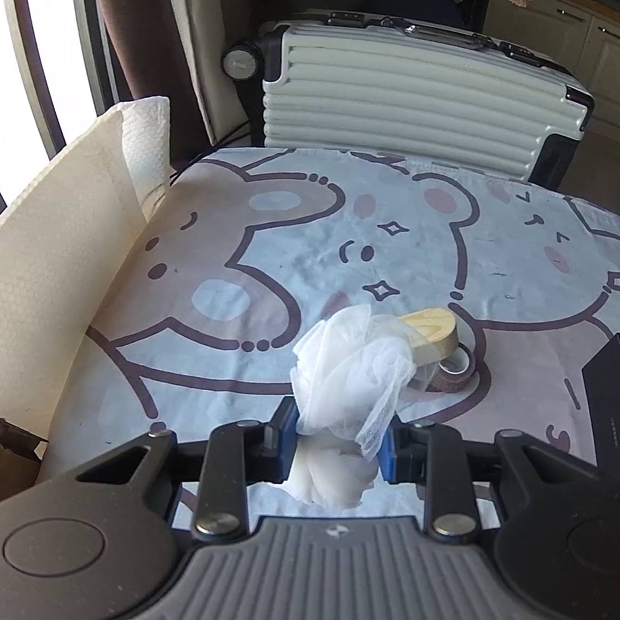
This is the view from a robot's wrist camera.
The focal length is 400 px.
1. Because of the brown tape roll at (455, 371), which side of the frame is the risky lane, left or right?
Right.
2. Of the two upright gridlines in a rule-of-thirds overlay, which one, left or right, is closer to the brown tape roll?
Right.
